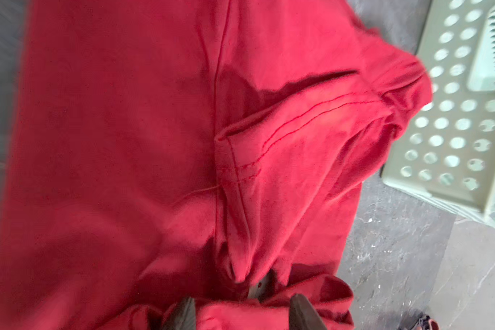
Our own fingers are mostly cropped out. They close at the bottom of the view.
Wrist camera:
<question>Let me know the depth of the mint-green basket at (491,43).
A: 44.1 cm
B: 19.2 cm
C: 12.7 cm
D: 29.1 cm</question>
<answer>B</answer>
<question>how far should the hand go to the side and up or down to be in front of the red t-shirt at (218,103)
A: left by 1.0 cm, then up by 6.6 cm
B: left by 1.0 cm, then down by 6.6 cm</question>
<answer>A</answer>
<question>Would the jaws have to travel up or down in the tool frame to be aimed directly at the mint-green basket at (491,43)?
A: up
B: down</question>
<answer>A</answer>
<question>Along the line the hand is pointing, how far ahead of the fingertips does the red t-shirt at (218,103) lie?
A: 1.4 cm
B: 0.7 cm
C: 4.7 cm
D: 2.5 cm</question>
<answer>C</answer>
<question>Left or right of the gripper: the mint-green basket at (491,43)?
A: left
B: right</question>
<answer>B</answer>
